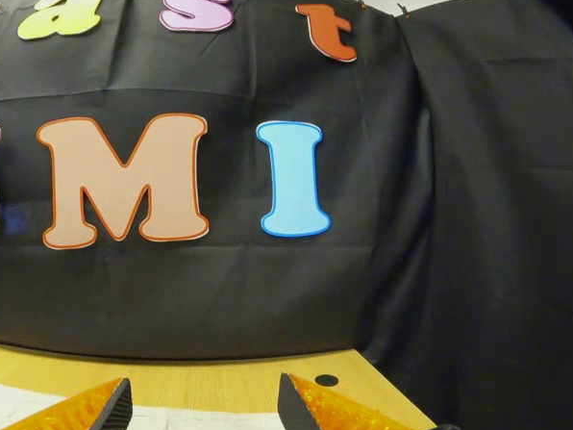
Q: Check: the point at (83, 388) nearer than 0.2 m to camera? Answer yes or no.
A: No
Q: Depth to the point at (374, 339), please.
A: Around 0.753 m
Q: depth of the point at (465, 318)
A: Around 0.613 m
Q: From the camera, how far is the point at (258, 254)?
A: Around 0.623 m
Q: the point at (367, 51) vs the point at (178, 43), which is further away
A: The point at (367, 51)
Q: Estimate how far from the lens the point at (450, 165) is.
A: Around 0.697 m
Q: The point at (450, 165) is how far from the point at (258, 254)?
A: Around 0.538 m
